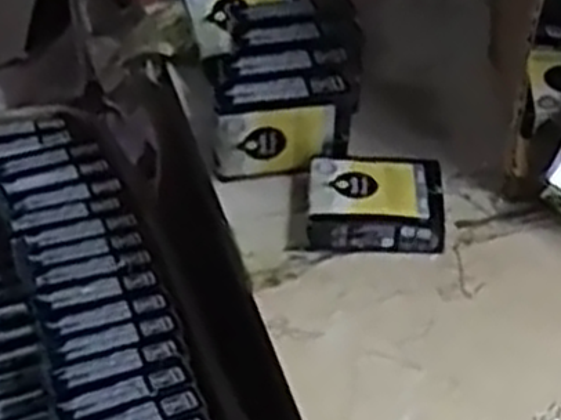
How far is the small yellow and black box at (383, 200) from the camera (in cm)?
54.6
